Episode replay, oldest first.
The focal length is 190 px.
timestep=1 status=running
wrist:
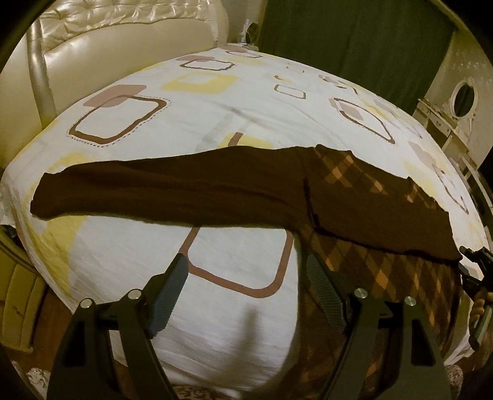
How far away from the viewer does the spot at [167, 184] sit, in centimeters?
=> Roughly 21.0 cm.
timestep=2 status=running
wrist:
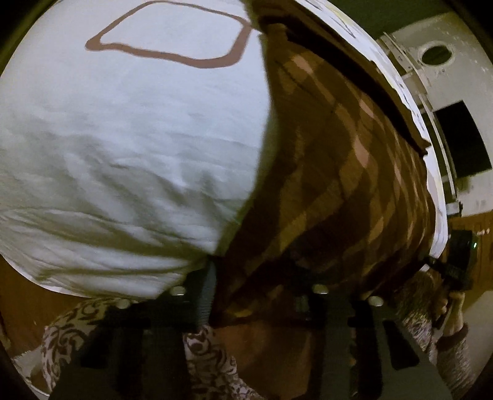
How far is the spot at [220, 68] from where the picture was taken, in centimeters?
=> Roughly 7.7 cm.
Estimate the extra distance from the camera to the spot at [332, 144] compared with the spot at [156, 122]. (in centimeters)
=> Roughly 3.6 cm.
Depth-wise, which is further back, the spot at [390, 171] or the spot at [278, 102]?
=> The spot at [390, 171].
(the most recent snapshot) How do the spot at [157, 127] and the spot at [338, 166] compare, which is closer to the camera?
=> The spot at [157, 127].
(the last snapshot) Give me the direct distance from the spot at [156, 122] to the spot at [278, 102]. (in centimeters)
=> Roughly 6.3 cm.
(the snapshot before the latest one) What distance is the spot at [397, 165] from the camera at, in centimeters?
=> Roughly 37.2 cm.
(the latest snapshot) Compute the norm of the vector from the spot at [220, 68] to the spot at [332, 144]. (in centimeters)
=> Roughly 7.5 cm.
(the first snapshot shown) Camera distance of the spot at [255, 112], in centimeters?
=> Roughly 38.1 cm.
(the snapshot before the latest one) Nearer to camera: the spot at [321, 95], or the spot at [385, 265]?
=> The spot at [385, 265].
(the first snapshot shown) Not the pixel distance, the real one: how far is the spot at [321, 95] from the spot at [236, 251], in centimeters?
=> Roughly 67.2 cm.
